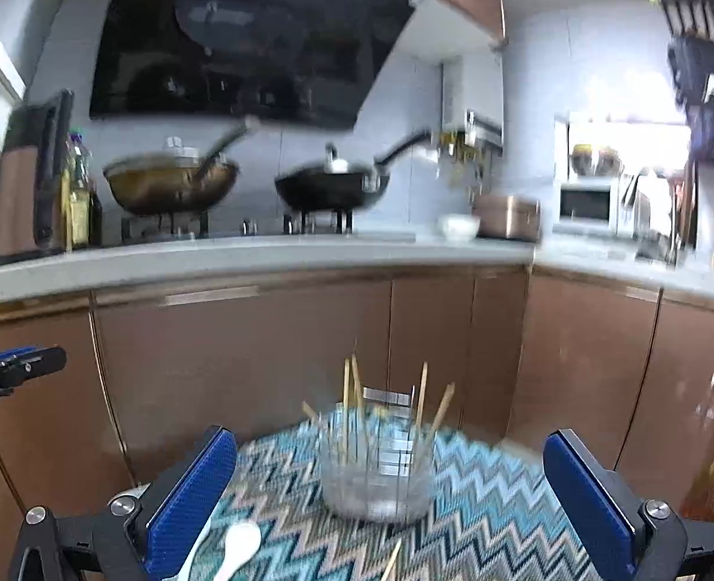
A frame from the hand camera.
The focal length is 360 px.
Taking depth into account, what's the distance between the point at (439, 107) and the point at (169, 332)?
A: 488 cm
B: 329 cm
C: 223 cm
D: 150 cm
D
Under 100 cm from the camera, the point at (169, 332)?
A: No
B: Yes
B
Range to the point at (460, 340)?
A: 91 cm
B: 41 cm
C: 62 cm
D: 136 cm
A
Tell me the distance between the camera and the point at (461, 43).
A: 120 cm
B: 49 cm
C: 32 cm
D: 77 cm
A
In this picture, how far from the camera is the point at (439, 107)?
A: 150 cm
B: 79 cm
A
